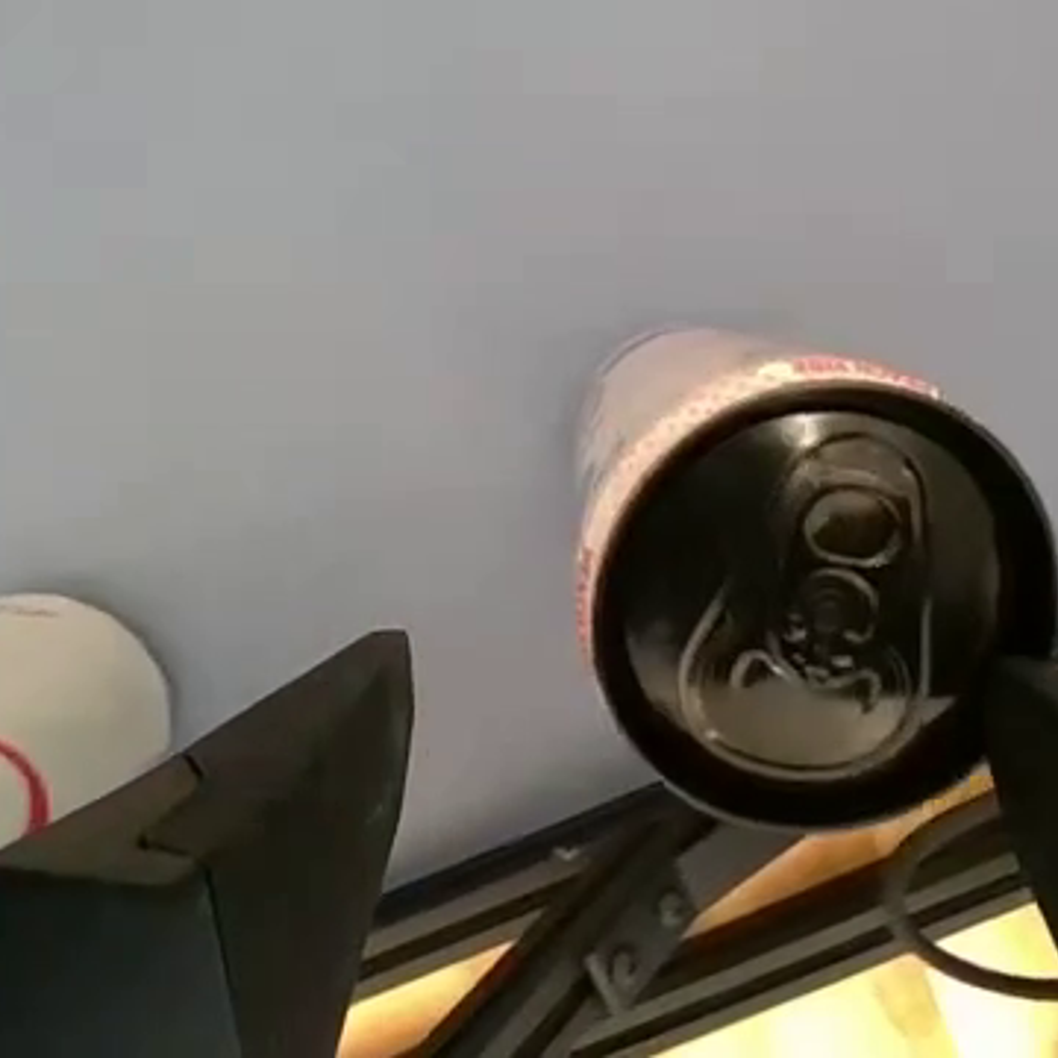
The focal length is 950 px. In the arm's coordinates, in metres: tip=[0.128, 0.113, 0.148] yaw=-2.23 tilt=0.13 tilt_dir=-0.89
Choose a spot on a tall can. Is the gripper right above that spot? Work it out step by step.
Tall can: at (815, 545)
Spot straight below the gripper: (720, 695)
Error right in the picture ≈ 0.010 m
Error up in the picture ≈ 0.019 m
Picture right, in the arm's axes = (cos(yaw), sin(yaw)) = (cos(-2.23), sin(-2.23)) = (-0.612, -0.790)
Picture up, in the arm's axes = (-sin(yaw), cos(yaw)) = (0.790, -0.612)
Move = error right · picture right + error up · picture up = 0.010 · (-0.612, -0.790) + 0.019 · (0.790, -0.612) = (0.009, -0.020) m
New position = tip + move = (0.128, 0.113) + (0.009, -0.020) = (0.137, 0.093) m
Distance to move = √(0.009² + (-0.020)²) = 0.022 m
Lined up (within 0.02 m)? 0.022 ≥ 0.02, so no
